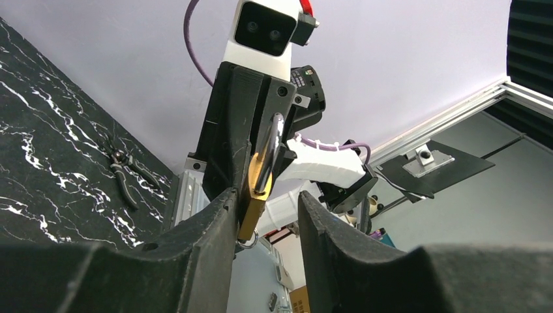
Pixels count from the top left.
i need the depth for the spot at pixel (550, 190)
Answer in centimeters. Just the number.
257.4

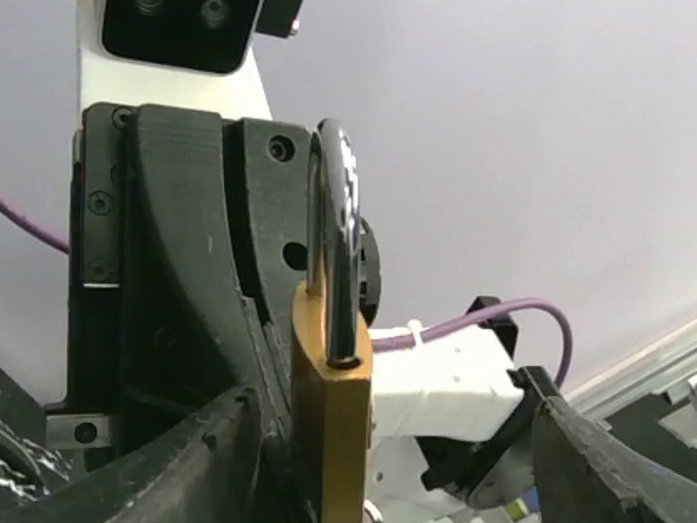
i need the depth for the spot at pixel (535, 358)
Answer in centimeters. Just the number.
87.4

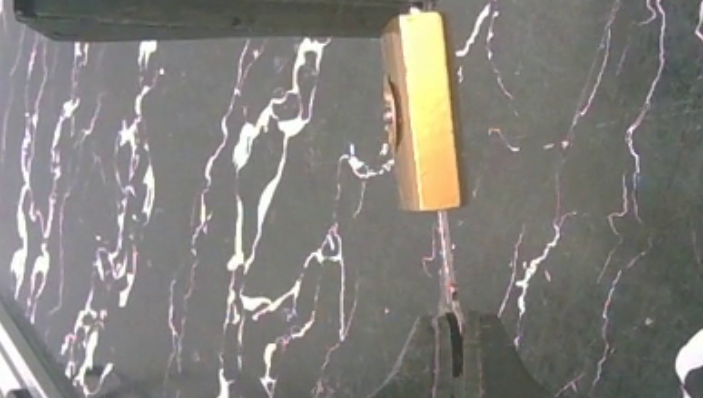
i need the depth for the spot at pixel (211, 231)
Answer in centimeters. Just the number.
35.7

